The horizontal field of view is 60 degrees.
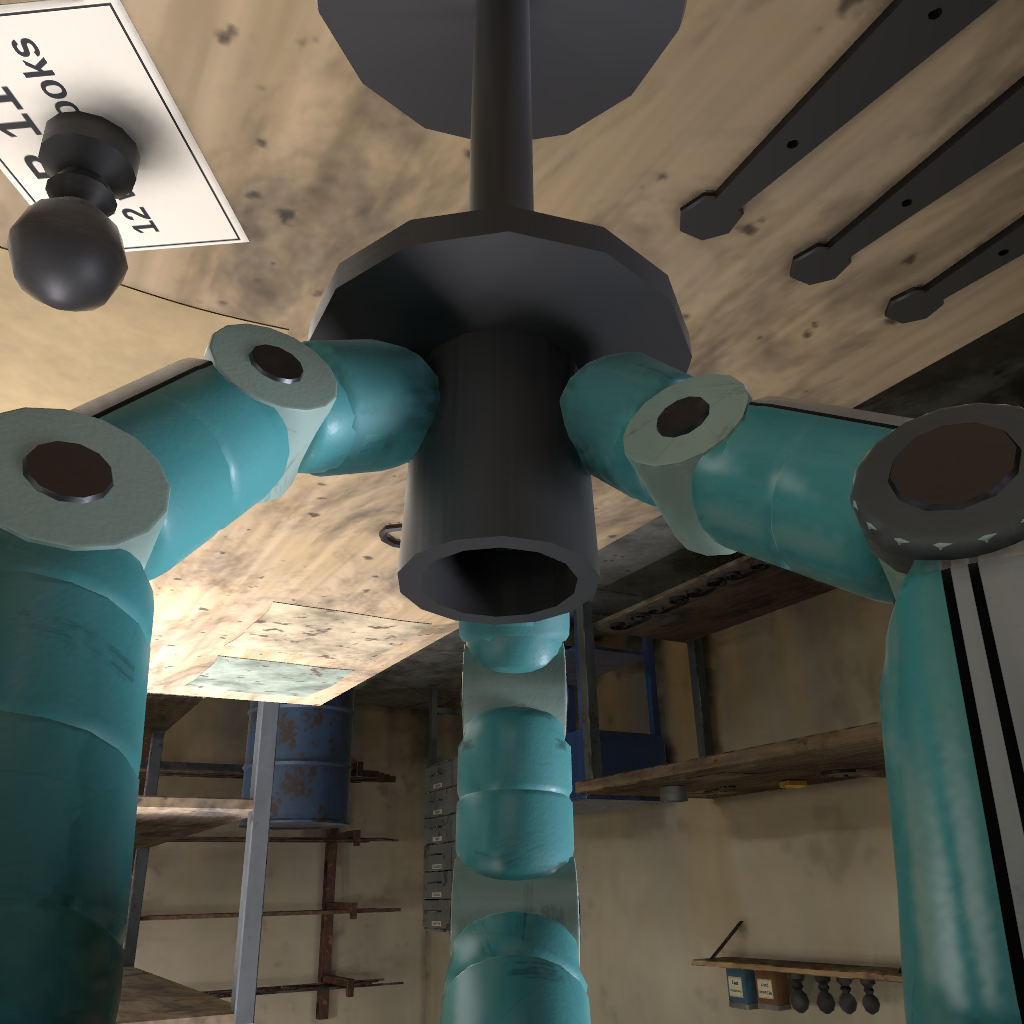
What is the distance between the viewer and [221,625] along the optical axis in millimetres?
1192

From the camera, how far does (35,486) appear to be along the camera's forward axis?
0.07 meters

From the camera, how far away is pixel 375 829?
19.326ft

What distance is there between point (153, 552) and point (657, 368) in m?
0.07

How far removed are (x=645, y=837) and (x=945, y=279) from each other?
3.92m

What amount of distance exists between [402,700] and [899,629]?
616.5 cm

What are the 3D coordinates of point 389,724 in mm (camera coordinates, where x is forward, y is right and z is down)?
(6202, -864, 1499)

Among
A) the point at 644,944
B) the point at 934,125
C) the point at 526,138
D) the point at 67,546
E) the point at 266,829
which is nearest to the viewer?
the point at 67,546

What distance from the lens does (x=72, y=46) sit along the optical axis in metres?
0.38

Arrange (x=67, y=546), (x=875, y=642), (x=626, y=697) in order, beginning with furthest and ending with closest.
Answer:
(x=626, y=697) → (x=875, y=642) → (x=67, y=546)

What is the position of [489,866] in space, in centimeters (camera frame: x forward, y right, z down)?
(12.4, -0.3, 5.0)

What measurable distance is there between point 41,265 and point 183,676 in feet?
3.92

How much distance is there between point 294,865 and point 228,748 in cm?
84.7

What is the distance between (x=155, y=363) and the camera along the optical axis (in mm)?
604

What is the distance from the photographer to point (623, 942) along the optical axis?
4076 millimetres

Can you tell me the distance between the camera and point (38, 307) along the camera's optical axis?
54.4 centimetres

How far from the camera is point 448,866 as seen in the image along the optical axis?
16.108 feet

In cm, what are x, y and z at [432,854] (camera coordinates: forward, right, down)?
(502.2, -45.4, 195.7)

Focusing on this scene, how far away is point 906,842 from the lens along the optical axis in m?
0.06

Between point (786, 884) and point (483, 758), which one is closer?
point (483, 758)

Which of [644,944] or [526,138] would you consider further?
[644,944]

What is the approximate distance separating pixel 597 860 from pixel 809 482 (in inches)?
182.00

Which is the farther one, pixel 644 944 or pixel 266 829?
pixel 644 944
